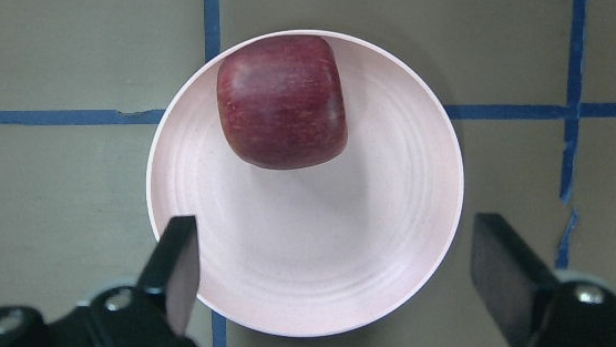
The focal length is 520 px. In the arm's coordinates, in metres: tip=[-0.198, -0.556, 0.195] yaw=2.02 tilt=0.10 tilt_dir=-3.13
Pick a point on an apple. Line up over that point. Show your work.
Apple: pixel (279, 89)
Where the gripper would land: (315, 158)
Offset right in the picture ≈ -0.018 m
Offset up in the picture ≈ 0.037 m
Picture right, in the arm's axes = (cos(yaw), sin(yaw)) = (cos(2.02), sin(2.02)) = (-0.434, 0.901)
Picture up, in the arm's axes = (-sin(yaw), cos(yaw)) = (-0.901, -0.434)
Move = offset right × picture right + offset up × picture up = -0.018 × (-0.434, 0.901) + 0.037 × (-0.901, -0.434) = (-0.026, -0.032) m
Goal = tip + move = (-0.198, -0.556) + (-0.026, -0.032) = (-0.224, -0.588) m
Length of the move = √((-0.026)² + (-0.032)²) = 0.041 m
Already lined up (within 0.02 m)? 0.041 ≥ 0.02, so no
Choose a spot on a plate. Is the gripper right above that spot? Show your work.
Plate: pixel (311, 252)
Where the gripper would land: (315, 158)
Offset right in the picture ≈ 0.001 m
Offset up in the picture ≈ -0.079 m
Picture right, in the arm's axes = (cos(yaw), sin(yaw)) = (cos(2.02), sin(2.02)) = (-0.434, 0.901)
Picture up, in the arm's axes = (-sin(yaw), cos(yaw)) = (-0.901, -0.434)
Move = offset right × picture right + offset up × picture up = 0.001 × (-0.434, 0.901) + (-0.079) × (-0.901, -0.434) = (0.071, 0.035) m
Goal = tip + move = (-0.198, -0.556) + (0.071, 0.035) = (-0.127, -0.521) m
Length of the move = √(0.071² + 0.035²) = 0.079 m
Lined up (within 0.02 m)? 0.079 ≥ 0.02, so no
